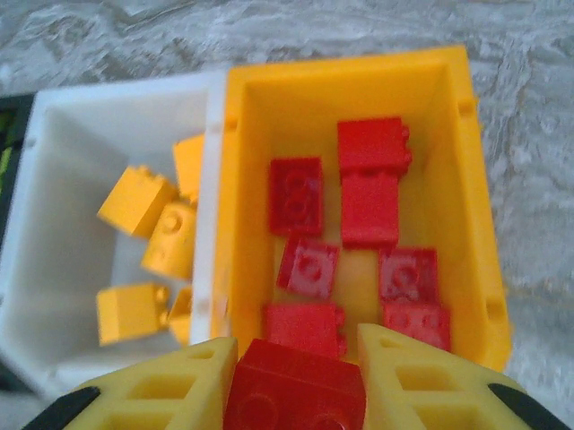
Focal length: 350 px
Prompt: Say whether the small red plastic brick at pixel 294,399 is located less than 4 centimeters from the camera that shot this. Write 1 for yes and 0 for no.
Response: 0

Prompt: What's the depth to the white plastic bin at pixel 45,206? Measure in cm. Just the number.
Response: 19.9

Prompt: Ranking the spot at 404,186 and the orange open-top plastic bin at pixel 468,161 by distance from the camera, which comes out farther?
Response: spot at 404,186

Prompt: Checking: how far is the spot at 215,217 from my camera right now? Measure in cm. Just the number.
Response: 16.6

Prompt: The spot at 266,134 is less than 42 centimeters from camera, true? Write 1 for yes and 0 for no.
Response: 1

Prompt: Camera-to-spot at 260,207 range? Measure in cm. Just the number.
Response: 20.2

